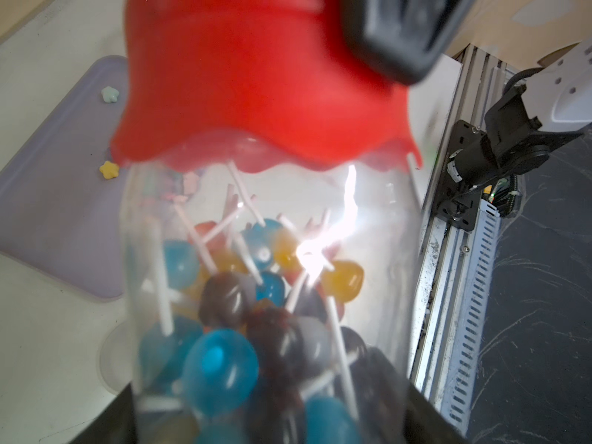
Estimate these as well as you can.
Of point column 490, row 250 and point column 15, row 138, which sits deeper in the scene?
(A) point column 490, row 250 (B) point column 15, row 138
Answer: A
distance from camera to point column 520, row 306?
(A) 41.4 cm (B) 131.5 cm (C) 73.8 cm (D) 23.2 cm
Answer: A
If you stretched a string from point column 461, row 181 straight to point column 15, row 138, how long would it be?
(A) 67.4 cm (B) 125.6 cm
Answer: A
